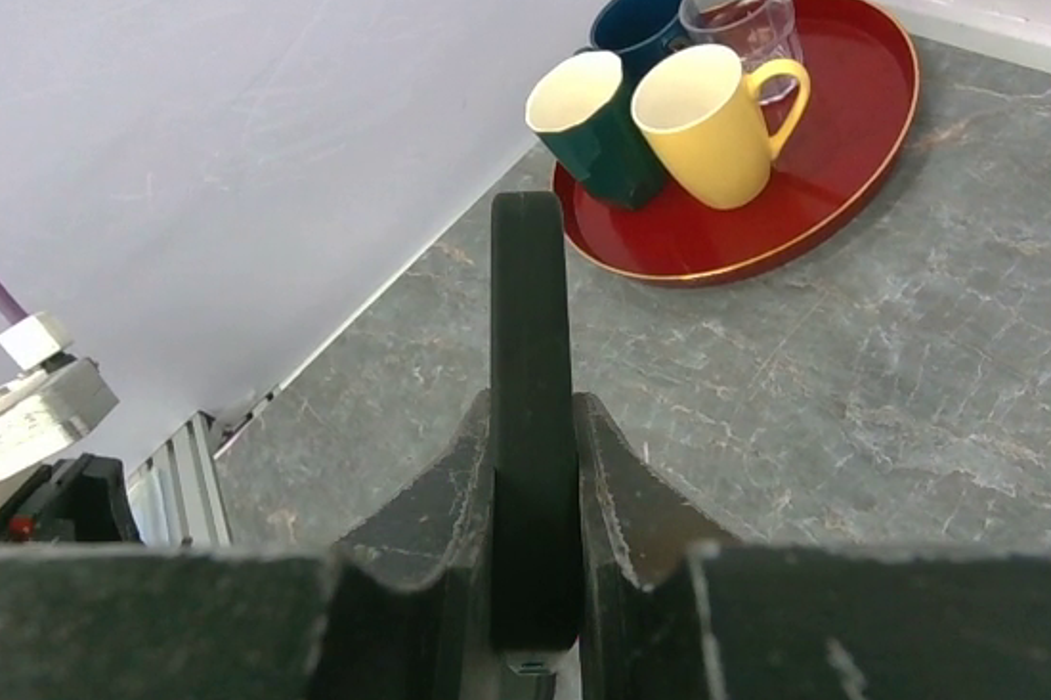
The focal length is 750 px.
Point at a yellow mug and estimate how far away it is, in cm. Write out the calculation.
Pixel: (698, 113)
Edges: (644, 78), (780, 148)
Apparent span = √((780 − 644)² + (148 − 78)²) = 153 px
Physical span ≈ 11.1 cm
Distance from the camera = focal length × physical span ÷ apparent span = 750 × 11.1 ÷ 153 = 54.4 cm
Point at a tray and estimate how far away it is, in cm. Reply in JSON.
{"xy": [677, 241], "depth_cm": 57.9}
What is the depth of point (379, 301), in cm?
74.8
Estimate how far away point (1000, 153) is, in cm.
48.4
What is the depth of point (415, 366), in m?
0.66
